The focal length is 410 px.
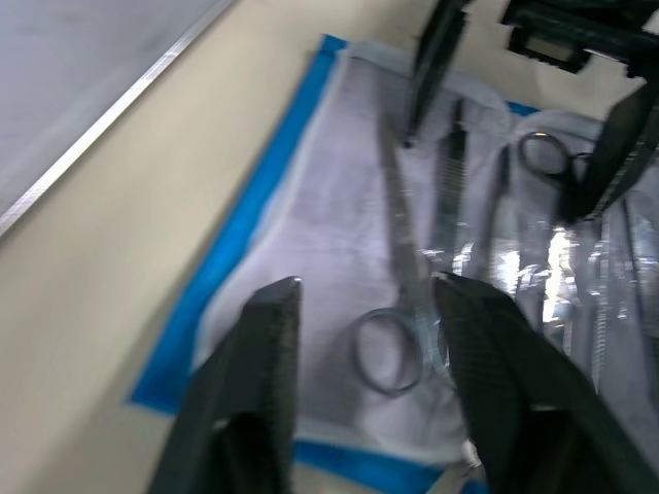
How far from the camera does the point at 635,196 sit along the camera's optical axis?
162mm

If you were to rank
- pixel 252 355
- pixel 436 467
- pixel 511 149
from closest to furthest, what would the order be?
pixel 252 355, pixel 436 467, pixel 511 149

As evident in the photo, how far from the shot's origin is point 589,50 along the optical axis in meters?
0.163

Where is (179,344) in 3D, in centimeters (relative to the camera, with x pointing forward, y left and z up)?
(11.4, 4.2, -2.8)

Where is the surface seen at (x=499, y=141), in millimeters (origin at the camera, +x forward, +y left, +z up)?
(170, -72, 44)

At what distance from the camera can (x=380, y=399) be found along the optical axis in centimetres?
11.4

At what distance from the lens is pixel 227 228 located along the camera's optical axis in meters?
0.134

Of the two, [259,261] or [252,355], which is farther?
[259,261]

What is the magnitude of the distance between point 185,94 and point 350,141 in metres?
0.073

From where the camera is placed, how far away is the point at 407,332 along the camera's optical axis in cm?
12.3

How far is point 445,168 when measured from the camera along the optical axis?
0.508 feet

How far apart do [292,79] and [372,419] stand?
0.142 metres

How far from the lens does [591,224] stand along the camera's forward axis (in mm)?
154

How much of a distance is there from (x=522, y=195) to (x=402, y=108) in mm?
60

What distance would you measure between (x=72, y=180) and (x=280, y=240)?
78 mm

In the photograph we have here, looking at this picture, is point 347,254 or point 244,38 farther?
point 244,38

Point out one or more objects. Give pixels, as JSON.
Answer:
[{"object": "scissors ring handle", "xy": [386, 350]}]

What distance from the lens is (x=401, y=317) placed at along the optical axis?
0.125m
